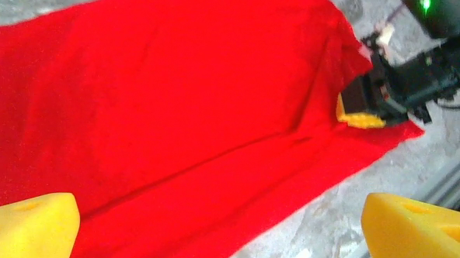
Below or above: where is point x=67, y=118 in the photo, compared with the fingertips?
Above
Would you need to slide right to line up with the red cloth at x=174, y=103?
No
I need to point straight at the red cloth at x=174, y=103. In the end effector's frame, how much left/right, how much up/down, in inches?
left 2.2, then down 4.0
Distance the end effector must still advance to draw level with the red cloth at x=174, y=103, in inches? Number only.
10.8
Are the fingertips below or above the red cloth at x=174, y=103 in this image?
Below
